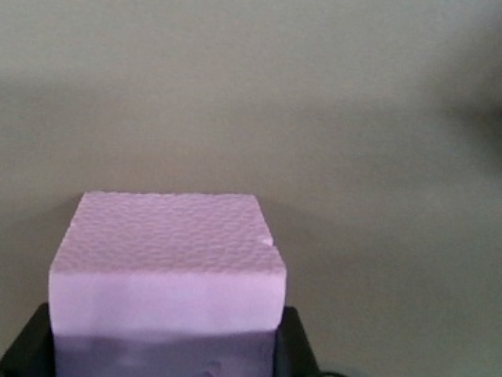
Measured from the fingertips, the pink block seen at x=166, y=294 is 0.039 metres away.
